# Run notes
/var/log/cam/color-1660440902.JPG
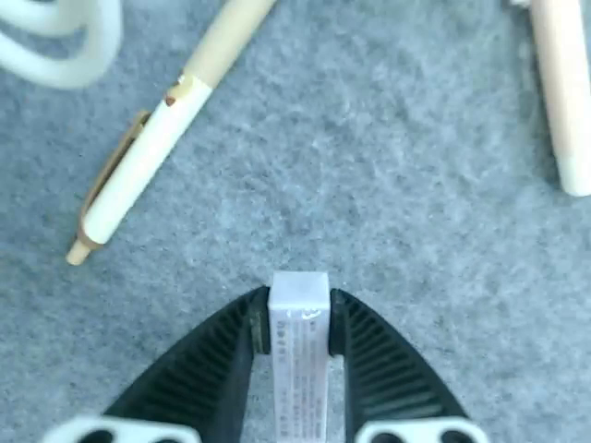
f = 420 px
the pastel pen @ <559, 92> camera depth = 12.8cm
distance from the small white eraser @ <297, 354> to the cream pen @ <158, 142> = 7.8cm
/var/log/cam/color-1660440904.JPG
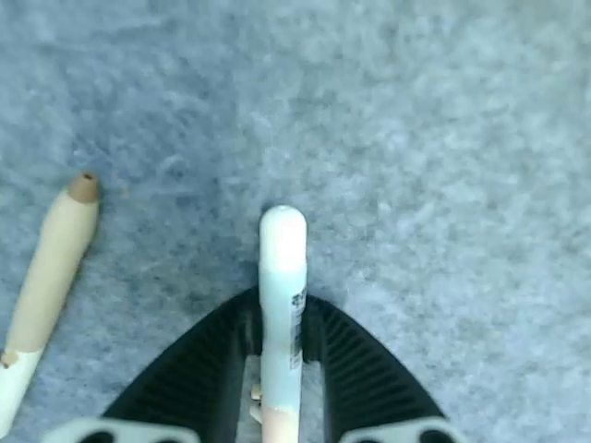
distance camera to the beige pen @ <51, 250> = 10.4cm
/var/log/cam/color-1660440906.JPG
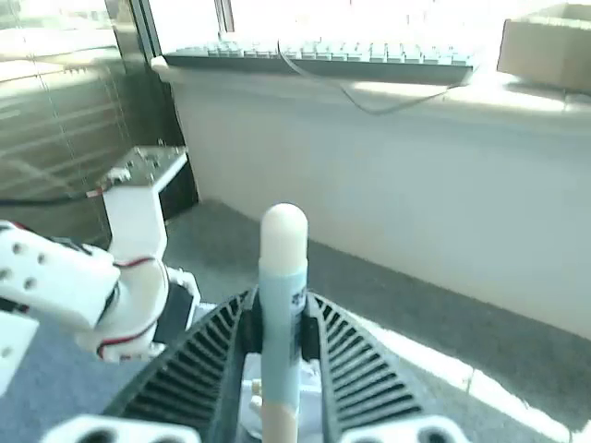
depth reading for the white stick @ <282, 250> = 11.1cm
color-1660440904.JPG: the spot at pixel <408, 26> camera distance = 7.7cm
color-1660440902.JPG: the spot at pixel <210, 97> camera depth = 13.4cm
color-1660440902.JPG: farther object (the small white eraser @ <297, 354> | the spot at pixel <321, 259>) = the spot at pixel <321, 259>
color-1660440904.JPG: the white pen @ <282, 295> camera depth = 10.6cm
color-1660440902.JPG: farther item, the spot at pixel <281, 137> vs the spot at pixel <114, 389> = the spot at pixel <114, 389>
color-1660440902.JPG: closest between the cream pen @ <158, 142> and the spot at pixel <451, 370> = the cream pen @ <158, 142>
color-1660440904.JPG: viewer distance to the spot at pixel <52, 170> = 10.0cm
